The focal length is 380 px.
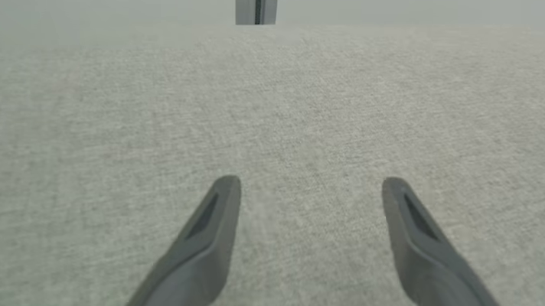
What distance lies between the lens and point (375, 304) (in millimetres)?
106

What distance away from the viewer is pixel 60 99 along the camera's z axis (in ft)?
0.610

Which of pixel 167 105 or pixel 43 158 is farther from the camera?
pixel 167 105

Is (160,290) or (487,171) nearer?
(160,290)

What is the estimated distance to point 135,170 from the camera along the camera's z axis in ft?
0.483

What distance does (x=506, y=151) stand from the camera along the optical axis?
0.532 feet

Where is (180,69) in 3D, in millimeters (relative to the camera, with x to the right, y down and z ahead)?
(-48, -45, 211)

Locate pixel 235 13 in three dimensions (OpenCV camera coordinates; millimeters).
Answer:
(-52, -208, 573)

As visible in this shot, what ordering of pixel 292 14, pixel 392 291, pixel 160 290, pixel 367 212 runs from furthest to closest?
pixel 292 14 > pixel 367 212 > pixel 392 291 > pixel 160 290

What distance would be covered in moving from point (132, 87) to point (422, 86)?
6.06 inches

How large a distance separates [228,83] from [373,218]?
0.358ft

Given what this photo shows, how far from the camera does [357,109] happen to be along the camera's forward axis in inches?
7.24

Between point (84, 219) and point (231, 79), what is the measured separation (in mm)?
104

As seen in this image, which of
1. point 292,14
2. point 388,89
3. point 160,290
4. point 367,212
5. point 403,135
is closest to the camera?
point 160,290

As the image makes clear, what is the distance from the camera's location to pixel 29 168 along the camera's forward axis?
14.8cm

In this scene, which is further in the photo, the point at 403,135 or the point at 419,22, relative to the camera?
the point at 419,22

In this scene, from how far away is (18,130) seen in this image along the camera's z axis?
0.166 m

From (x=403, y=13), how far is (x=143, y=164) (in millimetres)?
619

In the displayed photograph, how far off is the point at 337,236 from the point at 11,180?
116 mm

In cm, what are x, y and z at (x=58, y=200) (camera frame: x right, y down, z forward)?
(-7.1, 1.6, 13.5)

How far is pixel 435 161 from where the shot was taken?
0.155m

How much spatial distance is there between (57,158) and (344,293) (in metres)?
0.117

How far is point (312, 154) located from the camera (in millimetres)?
156
